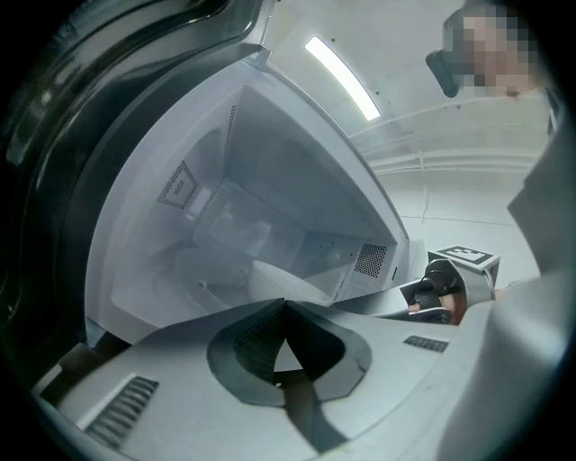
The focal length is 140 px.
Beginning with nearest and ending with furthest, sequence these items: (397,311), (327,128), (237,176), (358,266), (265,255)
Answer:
(397,311)
(327,128)
(358,266)
(237,176)
(265,255)

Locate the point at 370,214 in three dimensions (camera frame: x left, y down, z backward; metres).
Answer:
(-0.105, -0.022, -0.158)

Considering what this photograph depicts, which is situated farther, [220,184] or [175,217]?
[220,184]

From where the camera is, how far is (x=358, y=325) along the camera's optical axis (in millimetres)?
60

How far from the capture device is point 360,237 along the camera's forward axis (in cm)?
24.2

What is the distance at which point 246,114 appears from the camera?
0.317ft

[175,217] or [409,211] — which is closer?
[175,217]

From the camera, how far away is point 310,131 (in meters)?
0.10

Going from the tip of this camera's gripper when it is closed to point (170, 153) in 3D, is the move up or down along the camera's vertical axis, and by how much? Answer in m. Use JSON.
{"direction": "up", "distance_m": 0.099}

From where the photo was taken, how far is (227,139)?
0.13 m

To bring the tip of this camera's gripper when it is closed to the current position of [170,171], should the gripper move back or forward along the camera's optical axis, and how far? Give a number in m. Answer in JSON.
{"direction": "back", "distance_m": 0.043}

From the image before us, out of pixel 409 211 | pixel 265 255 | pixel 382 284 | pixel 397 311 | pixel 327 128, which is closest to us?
pixel 397 311

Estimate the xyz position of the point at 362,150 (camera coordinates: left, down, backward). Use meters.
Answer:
(-1.521, -1.658, -2.350)

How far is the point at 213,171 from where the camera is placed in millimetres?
213

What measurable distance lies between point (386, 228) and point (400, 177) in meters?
2.77

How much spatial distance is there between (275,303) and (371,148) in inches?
125.04

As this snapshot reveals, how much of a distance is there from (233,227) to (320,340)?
32.0 cm

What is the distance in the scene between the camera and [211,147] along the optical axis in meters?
0.13

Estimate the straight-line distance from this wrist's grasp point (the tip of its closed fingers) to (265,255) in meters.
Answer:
0.28

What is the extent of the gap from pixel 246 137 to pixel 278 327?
0.19 meters

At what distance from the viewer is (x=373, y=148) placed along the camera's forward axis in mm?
2179

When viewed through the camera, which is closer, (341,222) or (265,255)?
(341,222)

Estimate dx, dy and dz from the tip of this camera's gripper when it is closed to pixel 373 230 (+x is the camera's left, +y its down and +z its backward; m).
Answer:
(-0.123, -0.056, -0.080)

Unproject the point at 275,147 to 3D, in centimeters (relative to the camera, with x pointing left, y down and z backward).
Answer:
(1.3, -9.0, -13.1)

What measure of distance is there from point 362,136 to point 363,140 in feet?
0.25

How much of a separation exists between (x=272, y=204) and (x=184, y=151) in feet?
0.92

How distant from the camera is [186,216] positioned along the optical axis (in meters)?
0.23
